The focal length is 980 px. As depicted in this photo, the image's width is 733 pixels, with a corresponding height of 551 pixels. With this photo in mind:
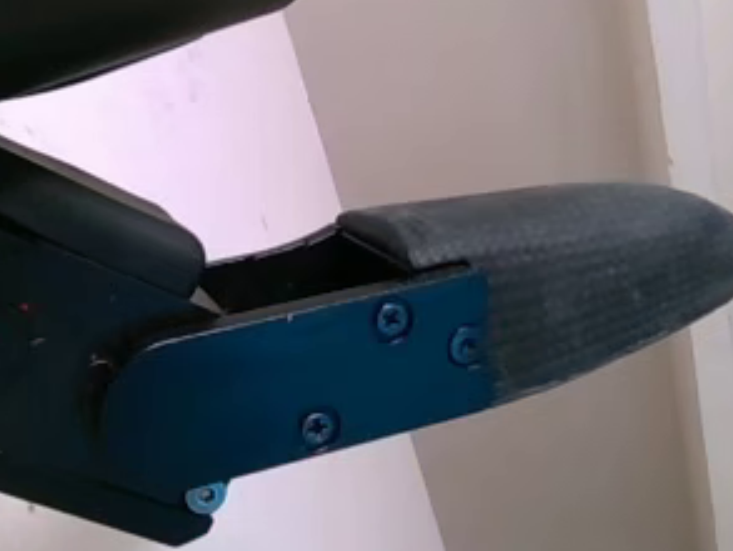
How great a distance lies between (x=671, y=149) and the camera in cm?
55.8

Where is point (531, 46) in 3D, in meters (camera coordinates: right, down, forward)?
(0.093, -0.132, 0.576)

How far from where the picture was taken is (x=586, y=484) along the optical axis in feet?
2.33

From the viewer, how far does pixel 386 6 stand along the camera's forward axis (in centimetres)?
57.0

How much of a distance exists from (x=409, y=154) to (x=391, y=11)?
8.8 centimetres

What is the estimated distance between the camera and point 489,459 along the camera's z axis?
0.70m

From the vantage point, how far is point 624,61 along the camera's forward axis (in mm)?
576

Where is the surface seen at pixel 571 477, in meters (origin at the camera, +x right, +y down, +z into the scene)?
(0.137, 0.137, 0.707)

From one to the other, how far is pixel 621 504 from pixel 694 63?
322 mm

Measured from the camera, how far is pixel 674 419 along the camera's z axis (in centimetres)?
68.2

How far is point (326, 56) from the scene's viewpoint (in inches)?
22.99

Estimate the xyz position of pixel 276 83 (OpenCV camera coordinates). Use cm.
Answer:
(-5.1, -10.8, 54.6)

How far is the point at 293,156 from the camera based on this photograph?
556 millimetres

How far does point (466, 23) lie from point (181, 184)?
23.8 cm

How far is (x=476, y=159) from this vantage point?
60.6cm
